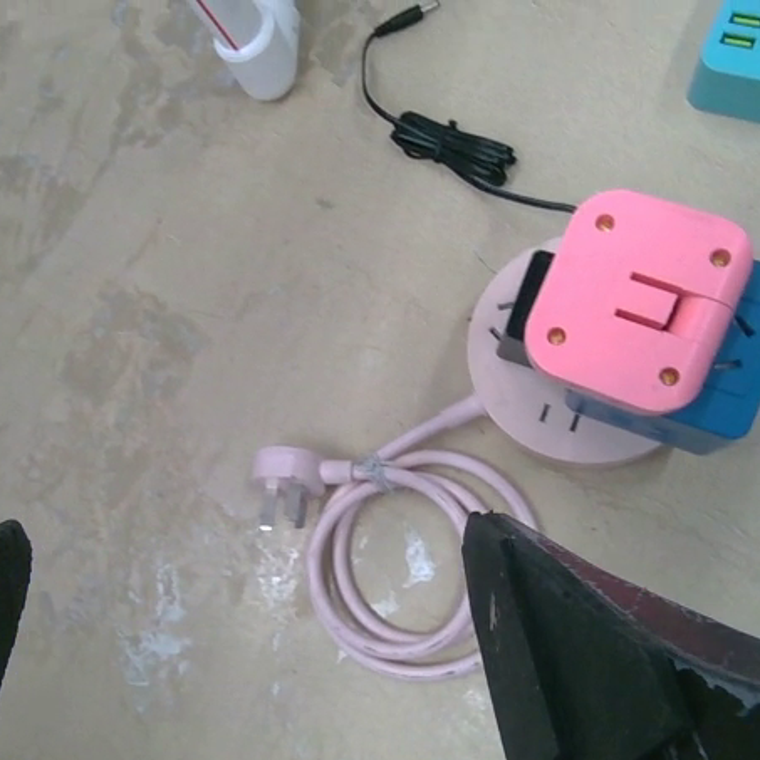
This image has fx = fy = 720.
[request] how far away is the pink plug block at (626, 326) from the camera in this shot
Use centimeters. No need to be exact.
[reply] Around 23 centimeters.
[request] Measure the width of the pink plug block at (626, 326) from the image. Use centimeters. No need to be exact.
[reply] Around 6 centimeters.
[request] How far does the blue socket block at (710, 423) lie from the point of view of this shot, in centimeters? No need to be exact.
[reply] Around 23 centimeters.
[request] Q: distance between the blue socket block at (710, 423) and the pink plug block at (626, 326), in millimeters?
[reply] Around 43 millimeters.
